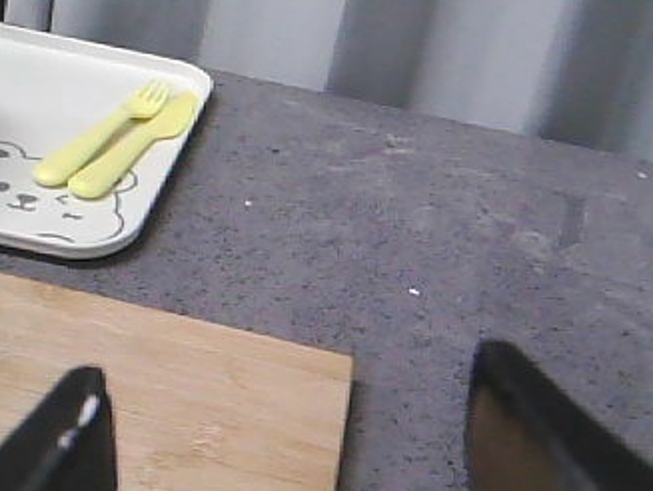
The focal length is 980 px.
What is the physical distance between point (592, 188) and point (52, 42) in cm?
40.2

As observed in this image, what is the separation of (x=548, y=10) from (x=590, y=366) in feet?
1.029

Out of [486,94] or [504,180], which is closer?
[504,180]

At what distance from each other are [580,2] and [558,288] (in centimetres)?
25.3

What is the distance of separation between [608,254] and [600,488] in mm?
559

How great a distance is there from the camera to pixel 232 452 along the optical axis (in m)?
0.394

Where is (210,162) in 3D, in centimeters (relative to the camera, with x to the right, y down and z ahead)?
(-7.4, -5.3, 62.4)

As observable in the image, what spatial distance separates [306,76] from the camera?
77.4 centimetres

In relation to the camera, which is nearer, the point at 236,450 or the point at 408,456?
the point at 236,450

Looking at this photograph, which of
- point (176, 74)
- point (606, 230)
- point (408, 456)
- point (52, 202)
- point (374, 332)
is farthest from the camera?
point (176, 74)

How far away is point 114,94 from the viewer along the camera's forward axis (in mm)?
668

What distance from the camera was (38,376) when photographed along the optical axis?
40.8cm

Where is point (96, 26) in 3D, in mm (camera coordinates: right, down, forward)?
(-183, -174, 766)

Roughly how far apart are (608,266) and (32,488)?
0.557m

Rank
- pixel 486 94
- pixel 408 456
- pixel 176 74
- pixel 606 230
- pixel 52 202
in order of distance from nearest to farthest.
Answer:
pixel 408 456 → pixel 52 202 → pixel 606 230 → pixel 176 74 → pixel 486 94

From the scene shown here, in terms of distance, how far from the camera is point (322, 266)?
1.797ft

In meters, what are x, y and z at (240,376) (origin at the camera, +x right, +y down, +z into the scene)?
(-0.037, 0.056, 0.431)

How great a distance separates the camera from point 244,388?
0.425m

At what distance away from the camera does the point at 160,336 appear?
1.454ft

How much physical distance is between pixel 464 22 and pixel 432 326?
314mm

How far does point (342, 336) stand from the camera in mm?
498

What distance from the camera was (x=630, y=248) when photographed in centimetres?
63.2

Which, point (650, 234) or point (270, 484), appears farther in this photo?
point (650, 234)
